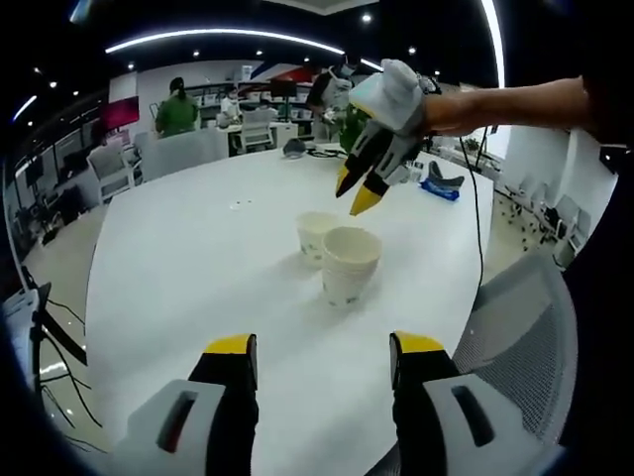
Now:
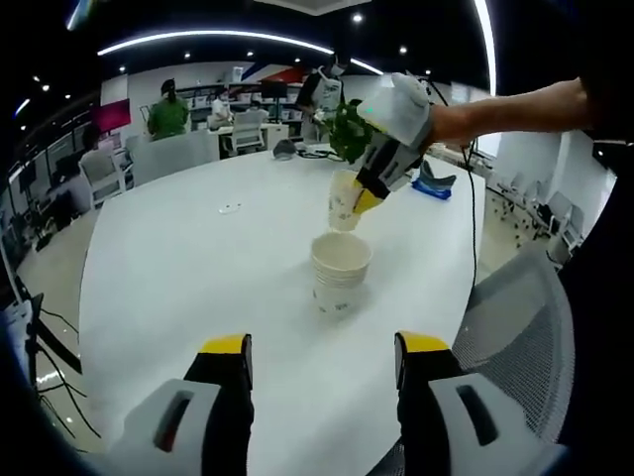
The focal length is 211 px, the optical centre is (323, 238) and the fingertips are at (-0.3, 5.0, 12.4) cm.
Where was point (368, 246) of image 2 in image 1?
[378, 240]
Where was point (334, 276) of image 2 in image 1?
[345, 269]
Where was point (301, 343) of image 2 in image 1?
[309, 338]
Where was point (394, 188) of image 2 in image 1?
[393, 182]
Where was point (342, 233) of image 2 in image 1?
[352, 228]
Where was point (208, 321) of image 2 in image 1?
[217, 317]
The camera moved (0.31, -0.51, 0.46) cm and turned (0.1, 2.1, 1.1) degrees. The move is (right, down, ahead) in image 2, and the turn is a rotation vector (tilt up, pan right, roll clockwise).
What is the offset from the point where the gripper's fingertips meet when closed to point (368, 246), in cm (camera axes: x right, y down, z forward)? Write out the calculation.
In image 1: (378, 240)
Lens distortion: small
Without the rotation = (378, 240) rotated by (-0.1, -2.1, -1.1) degrees = (370, 239)
Parallax in y = 239 - 246 = -7 px, too small to triangulate
Depth by eye: about 26.5 cm
Right of the camera = (x - centre x) * depth / focal length = (368 - 323) * 26.5 / 211 = 5.7 cm
Down from the camera = (y - centre y) * depth / focal length = (246 - 238) * 26.5 / 211 = 1.0 cm
From the fingertips = (right, down, depth) - fingertips = (5.7, 1.0, 26.5) - (-0.3, 5.0, 12.4) = (6.0, -4.0, 14.1) cm
Between the fingers? no
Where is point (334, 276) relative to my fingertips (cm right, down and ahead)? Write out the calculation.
In image 1: (345, 269)
Lens distortion: small
Without the rotation = (345, 269) rotated by (-0.1, -2.1, -1.1) degrees = (338, 269)
Parallax in y = 269 - 276 = -7 px, too small to triangulate
Depth by eye: about 23.5 cm
Right of the camera = (x - centre x) * depth / focal length = (334 - 323) * 23.5 / 211 = 1.2 cm
Down from the camera = (y - centre y) * depth / focal length = (276 - 238) * 23.5 / 211 = 4.2 cm
From the fingertips = (right, down, depth) - fingertips = (1.2, 4.2, 23.5) - (-0.3, 5.0, 12.4) = (1.5, -0.8, 11.1) cm
Between the fingers? no
